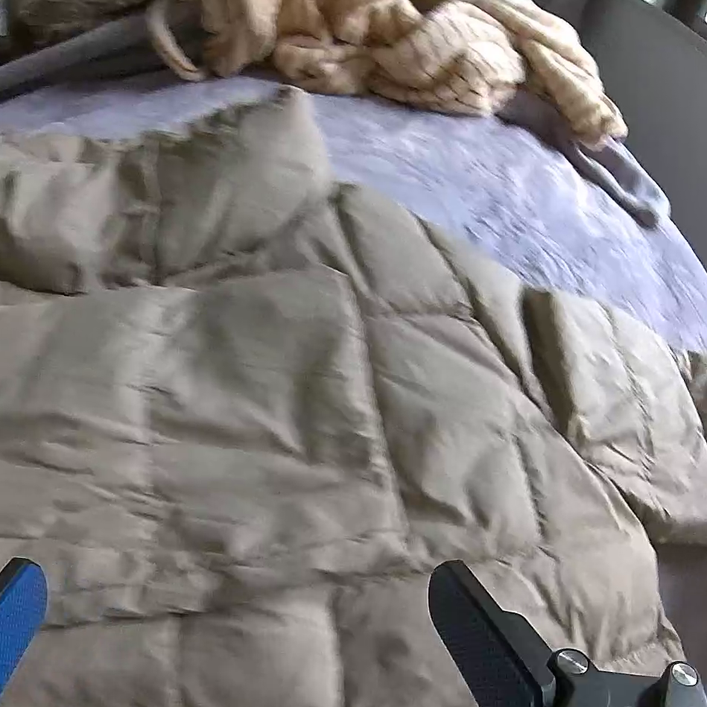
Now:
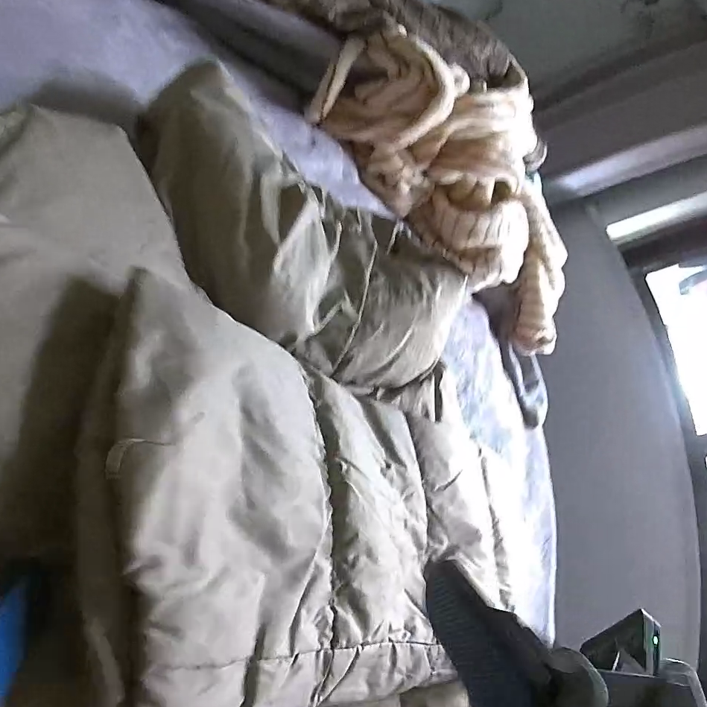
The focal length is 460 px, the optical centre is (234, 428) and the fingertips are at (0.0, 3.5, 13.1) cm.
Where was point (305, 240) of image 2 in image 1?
[45, 193]
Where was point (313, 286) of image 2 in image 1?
[73, 219]
